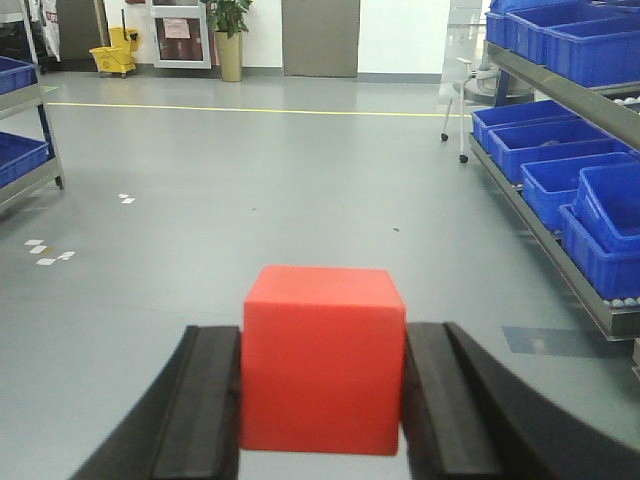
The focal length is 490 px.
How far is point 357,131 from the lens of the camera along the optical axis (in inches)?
148.79

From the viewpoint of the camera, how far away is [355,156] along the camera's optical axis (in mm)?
3257

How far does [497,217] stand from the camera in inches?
95.59

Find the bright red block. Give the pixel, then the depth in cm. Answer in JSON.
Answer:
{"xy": [322, 361], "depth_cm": 10.4}

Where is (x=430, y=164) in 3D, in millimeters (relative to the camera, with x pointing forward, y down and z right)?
(3114, -357, 699)

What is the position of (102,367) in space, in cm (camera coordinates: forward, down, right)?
(150.3, 44.1, -65.0)

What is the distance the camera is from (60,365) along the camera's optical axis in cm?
150.9

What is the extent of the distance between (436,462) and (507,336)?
1687 mm

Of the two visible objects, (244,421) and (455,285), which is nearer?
(244,421)

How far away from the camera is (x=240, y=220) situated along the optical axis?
2.40 meters

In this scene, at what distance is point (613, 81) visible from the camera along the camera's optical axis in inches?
65.26

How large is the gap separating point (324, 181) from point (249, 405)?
2768 millimetres

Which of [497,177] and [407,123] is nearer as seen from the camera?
[497,177]

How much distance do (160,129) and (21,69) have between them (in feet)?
4.79

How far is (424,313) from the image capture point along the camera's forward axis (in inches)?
68.21

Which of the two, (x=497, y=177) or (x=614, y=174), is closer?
(x=614, y=174)

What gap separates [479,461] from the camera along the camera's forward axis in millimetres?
80

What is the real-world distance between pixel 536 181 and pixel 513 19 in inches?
33.01
